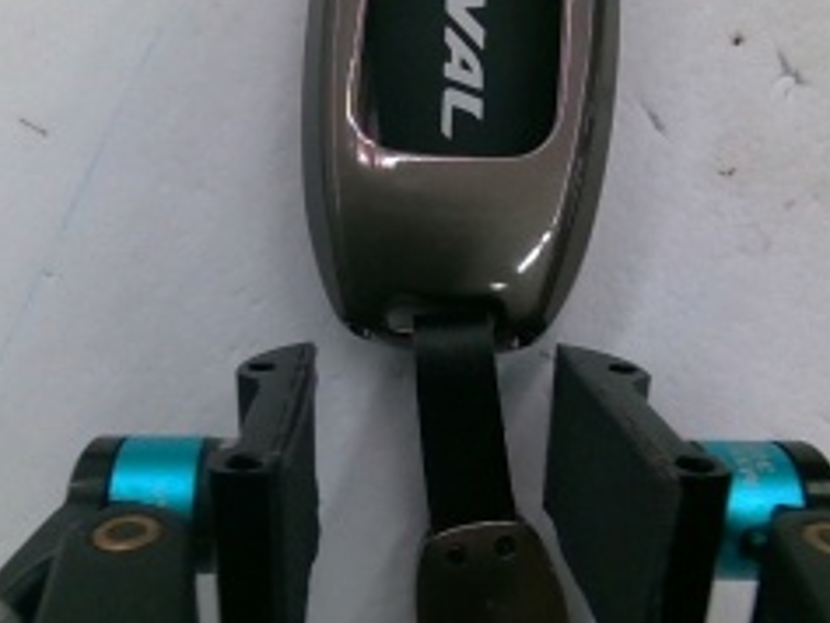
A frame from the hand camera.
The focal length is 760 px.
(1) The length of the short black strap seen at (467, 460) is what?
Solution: About 1.0 inches.
